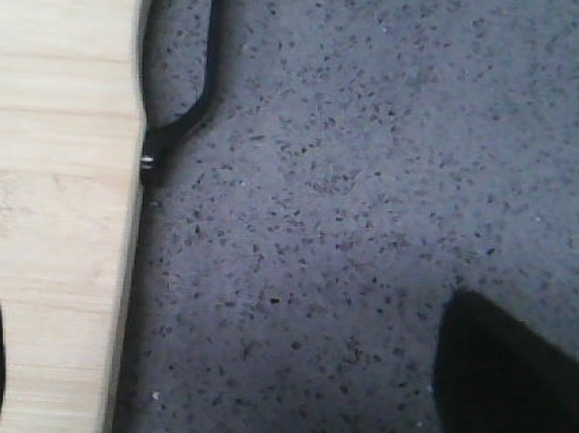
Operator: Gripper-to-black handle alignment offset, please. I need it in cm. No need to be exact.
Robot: Correction is 2cm to the left and 0cm up.
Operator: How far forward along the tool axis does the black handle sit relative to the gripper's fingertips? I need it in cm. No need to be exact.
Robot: The black handle: 11cm.
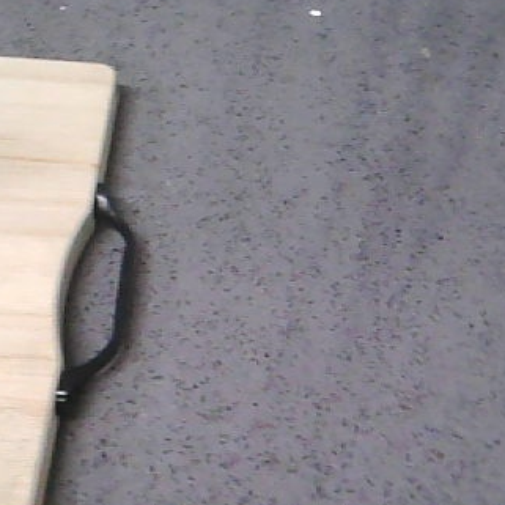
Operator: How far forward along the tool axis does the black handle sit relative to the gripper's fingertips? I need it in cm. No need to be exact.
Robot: The black handle: 16cm.
